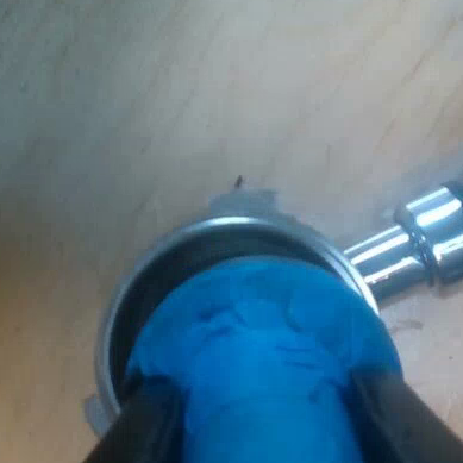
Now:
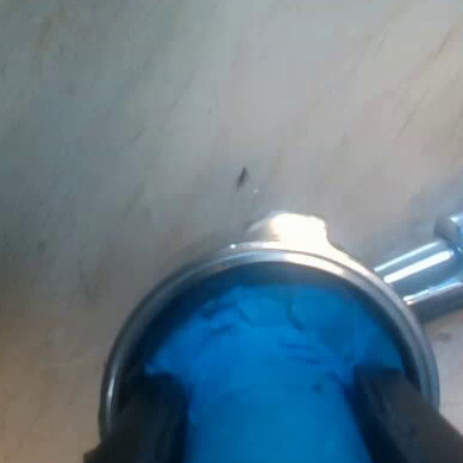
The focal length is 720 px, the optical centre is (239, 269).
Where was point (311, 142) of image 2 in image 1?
[299, 153]
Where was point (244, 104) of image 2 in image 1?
[239, 119]
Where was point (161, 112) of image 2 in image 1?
[165, 127]
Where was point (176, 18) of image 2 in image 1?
[179, 42]
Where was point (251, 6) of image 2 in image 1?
[246, 31]
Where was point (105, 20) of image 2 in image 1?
[115, 45]
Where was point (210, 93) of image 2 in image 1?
[209, 109]
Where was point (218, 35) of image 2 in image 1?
[216, 57]
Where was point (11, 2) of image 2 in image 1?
[31, 29]
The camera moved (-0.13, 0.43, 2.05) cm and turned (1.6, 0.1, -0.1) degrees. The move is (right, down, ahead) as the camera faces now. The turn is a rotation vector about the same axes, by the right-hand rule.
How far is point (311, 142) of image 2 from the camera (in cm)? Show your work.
Match in image 1: (299, 153)
Lens distortion: small
Corrected for the turn = (299, 153) rotated by (-1.6, -0.1, 0.1) degrees = (298, 174)
Shift in y = 174 - 142 = 32 px
Pixels from centre = 174 - 269 = -95 px
Depth = (focal length * move down - pixels from centre * move ahead) / shift = (720 * 0.43 - (-95) * 2.05) / 32 = (309.6 - (-194.75)) / 32 = 504.35 / 32 = 15.8 cm
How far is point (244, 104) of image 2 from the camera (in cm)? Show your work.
Match in image 1: (239, 119)
Lens distortion: small
Corrected for the turn = (239, 119) rotated by (-1.6, -0.1, 0.1) degrees = (238, 140)
Shift in y = 140 - 104 = 36 px
Pixels from centre = 140 - 269 = -129 px
Depth = (focal length * move down - pixels from centre * move ahead) / shift = (720 * 0.43 - (-129) * 2.05) / 36 = (309.6 - (-264.45)) / 36 = 574.05 / 36 = 15.9 cm
